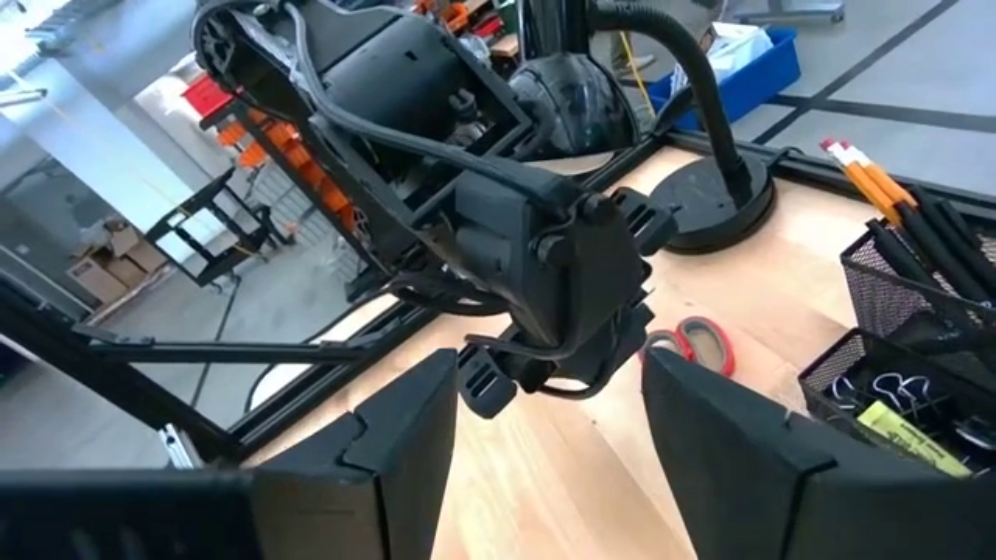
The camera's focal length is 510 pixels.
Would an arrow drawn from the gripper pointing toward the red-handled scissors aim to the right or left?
right

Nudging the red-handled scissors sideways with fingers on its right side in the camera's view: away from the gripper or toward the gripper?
toward the gripper

